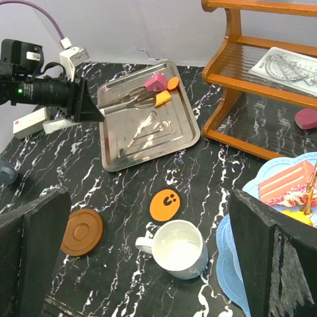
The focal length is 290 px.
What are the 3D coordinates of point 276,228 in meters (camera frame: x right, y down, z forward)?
(0.038, 0.022, 0.090)

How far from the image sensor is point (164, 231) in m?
0.51

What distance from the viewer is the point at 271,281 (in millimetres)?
93

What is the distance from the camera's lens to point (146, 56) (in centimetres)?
92.4

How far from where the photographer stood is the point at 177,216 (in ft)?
1.98

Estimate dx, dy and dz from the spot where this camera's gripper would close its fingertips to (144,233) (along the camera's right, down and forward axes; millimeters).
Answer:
(-23, 141, 455)

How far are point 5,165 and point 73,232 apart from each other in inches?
10.97

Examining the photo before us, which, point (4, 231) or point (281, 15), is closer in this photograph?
point (4, 231)

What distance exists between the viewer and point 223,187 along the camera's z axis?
23.99 inches

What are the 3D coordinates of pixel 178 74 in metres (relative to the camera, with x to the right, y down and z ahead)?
(0.060, -0.248, 0.845)

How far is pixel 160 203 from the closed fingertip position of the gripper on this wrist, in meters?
0.49

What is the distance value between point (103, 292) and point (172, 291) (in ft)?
0.46

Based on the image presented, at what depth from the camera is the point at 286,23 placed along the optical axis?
1.931 feet

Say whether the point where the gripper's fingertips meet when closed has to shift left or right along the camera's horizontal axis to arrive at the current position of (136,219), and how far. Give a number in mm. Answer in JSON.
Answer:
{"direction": "left", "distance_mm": 41}

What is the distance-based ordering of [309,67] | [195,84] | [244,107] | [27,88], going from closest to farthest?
1. [309,67]
2. [27,88]
3. [244,107]
4. [195,84]

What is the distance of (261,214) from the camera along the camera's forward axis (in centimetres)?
10.4

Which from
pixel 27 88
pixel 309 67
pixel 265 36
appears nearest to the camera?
pixel 309 67

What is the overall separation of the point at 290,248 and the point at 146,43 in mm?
893

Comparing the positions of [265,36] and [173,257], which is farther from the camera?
[265,36]

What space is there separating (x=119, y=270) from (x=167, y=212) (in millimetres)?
153

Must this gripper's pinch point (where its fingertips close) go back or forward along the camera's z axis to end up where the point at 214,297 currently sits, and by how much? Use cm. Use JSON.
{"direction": "forward", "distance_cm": 34.8}

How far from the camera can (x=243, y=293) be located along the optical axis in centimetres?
47.6

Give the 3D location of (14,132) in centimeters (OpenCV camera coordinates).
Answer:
(-43.9, -8.0, 87.8)

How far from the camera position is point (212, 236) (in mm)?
559

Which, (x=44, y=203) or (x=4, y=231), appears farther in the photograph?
(x=44, y=203)

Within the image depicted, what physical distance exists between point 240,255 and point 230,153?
543 mm

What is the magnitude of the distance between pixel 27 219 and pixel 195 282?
480mm
